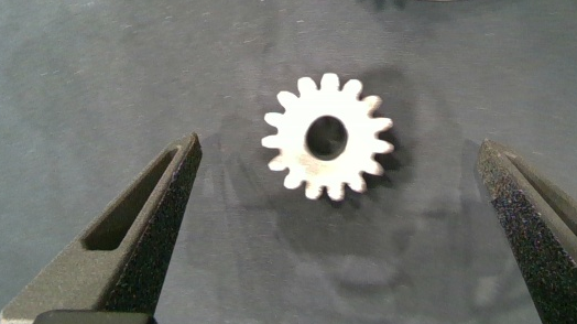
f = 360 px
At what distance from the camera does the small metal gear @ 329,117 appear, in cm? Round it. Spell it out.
Twelve centimetres.
